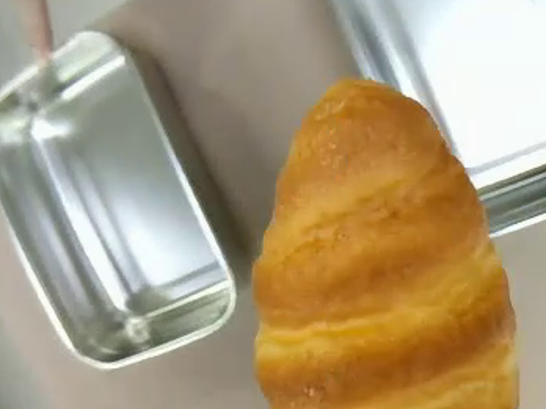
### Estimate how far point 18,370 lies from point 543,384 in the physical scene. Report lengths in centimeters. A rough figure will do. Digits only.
160

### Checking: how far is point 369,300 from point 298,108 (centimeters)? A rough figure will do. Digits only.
25

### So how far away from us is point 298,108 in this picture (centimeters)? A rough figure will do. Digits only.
34

